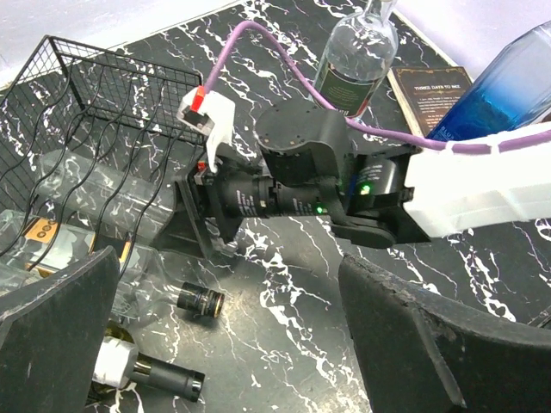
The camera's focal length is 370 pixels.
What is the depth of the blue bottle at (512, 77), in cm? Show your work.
True size: about 7.0 cm
Edge pixels: (496, 57), (541, 113)
Apparent size = sqrt((541 - 496)^2 + (113 - 57)^2) = 72 px
Depth = focal length * true size / apparent size = 370 * 7.0 / 72 = 36.0 cm
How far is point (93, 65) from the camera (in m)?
0.63
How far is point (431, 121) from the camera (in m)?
0.60
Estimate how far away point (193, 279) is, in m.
0.48
